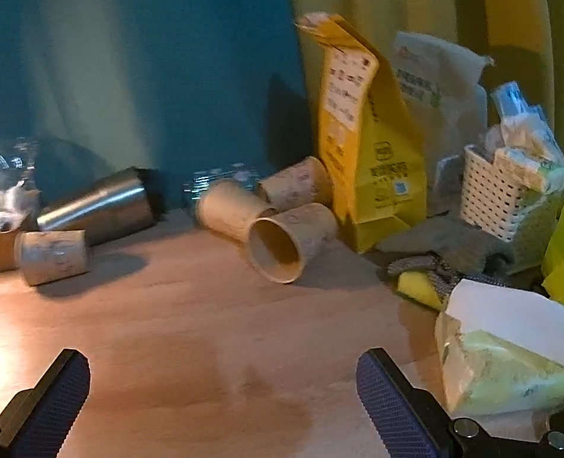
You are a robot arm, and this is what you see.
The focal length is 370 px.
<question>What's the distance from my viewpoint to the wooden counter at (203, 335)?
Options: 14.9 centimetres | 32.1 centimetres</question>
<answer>32.1 centimetres</answer>
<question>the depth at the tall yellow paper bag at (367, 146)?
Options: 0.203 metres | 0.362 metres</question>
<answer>0.362 metres</answer>
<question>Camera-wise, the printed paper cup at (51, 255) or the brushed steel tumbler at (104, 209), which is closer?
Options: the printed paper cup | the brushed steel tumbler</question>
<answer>the printed paper cup</answer>
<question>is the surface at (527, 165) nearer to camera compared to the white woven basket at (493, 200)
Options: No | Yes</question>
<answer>Yes</answer>
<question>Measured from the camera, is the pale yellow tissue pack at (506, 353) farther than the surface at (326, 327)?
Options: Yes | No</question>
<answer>No</answer>
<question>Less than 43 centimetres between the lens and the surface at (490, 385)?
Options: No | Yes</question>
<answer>Yes</answer>
